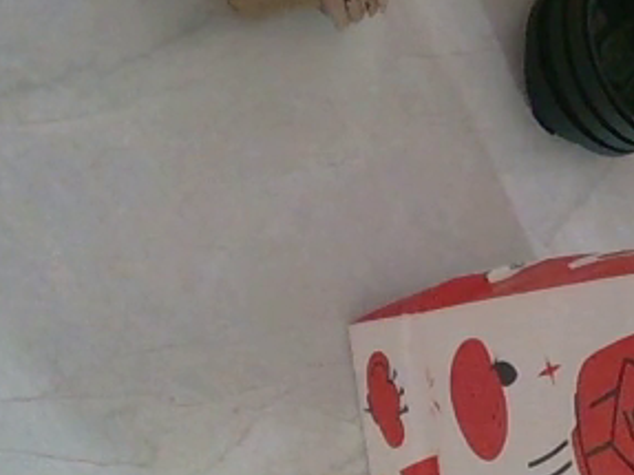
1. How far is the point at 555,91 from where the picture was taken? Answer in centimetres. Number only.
38.5
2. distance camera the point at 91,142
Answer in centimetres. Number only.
33.7
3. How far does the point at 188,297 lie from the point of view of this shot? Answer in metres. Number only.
0.342
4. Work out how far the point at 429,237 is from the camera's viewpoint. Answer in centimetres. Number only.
38.5
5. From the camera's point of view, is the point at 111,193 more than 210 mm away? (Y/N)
Y.
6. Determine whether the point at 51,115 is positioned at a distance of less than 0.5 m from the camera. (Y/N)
Y.
